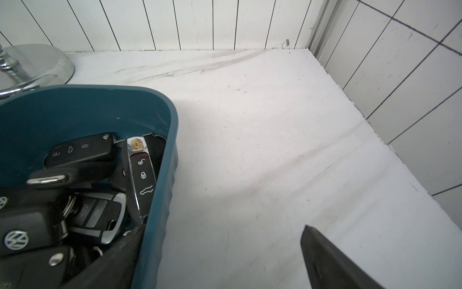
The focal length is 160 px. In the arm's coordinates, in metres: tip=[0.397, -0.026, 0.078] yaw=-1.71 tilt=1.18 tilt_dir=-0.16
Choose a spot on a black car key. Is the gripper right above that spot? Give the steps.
Black car key: pixel (93, 147)
Spot straight below the gripper: (223, 255)
Offset right in the image ≈ -0.142 m
Offset up in the image ≈ 0.088 m
Image right, in the arm's axes = (cos(yaw), sin(yaw)) = (cos(-1.71), sin(-1.71)) = (-0.139, -0.990)
Image up, in the arm's axes = (-sin(yaw), cos(yaw)) = (0.990, -0.139)
Move = offset right × image right + offset up × image up = -0.142 × (-0.139, -0.990) + 0.088 × (0.990, -0.139) = (0.107, 0.128) m
New position = tip + move = (0.397, -0.026) + (0.107, 0.128) = (0.504, 0.102) m
Distance to move = √(0.107² + 0.128²) = 0.167 m
Lined up (within 0.02 m)? 0.167 ≥ 0.02, so no
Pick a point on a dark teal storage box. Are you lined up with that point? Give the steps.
Dark teal storage box: pixel (47, 115)
Spot straight below the gripper: (223, 255)
Offset right in the image ≈ -0.183 m
Offset up in the image ≈ 0.105 m
Image right, in the arm's axes = (cos(yaw), sin(yaw)) = (cos(-1.71), sin(-1.71)) = (-0.139, -0.990)
Image up, in the arm's axes = (-sin(yaw), cos(yaw)) = (0.990, -0.139)
Move = offset right × image right + offset up × image up = -0.183 × (-0.139, -0.990) + 0.105 × (0.990, -0.139) = (0.129, 0.167) m
New position = tip + move = (0.397, -0.026) + (0.129, 0.167) = (0.526, 0.141) m
Distance to move = √(0.129² + 0.167²) = 0.211 m
Lined up (within 0.02 m)? 0.211 ≥ 0.02, so no
